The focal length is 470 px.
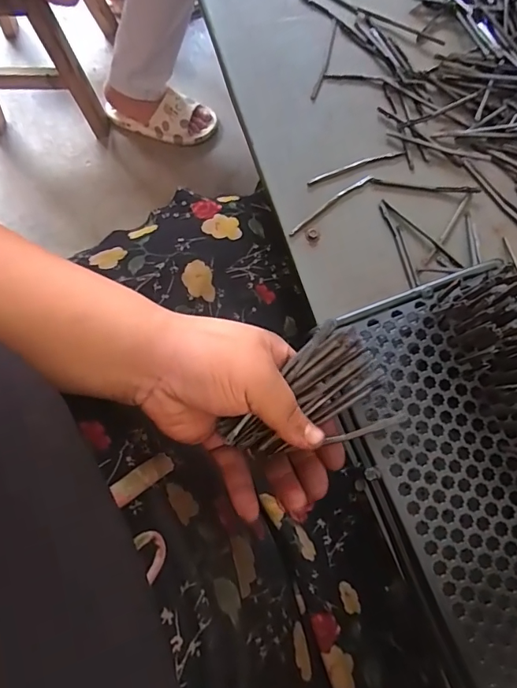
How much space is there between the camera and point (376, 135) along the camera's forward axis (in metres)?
0.449

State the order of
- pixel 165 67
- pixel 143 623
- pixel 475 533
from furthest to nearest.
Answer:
pixel 165 67 > pixel 475 533 > pixel 143 623

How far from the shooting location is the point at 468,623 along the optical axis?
0.267 metres

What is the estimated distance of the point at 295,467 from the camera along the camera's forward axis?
0.962ft

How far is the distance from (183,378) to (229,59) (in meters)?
0.370

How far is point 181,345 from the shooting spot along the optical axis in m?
0.262

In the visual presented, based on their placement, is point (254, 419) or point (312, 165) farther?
point (312, 165)

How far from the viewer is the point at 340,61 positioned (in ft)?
1.545

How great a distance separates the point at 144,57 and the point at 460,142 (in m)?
0.684

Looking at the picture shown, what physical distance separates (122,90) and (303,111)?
0.659 m

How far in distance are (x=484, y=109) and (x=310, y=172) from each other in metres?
0.181

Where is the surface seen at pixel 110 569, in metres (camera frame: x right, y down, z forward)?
(-0.080, 0.122, 0.253)

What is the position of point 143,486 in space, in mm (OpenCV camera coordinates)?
(-68, 85, 278)

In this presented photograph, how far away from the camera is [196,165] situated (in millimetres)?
1023

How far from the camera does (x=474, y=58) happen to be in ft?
1.540

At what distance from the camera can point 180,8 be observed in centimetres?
86.3

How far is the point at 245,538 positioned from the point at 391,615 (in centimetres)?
17.2

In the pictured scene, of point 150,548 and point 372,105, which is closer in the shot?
point 150,548

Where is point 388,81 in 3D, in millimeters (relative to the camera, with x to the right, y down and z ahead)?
(128, -259, 461)

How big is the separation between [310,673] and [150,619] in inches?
6.48

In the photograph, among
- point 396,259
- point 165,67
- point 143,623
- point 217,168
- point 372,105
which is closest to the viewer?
point 143,623

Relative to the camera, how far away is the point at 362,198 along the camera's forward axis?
1.425 ft

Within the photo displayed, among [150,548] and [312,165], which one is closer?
[150,548]
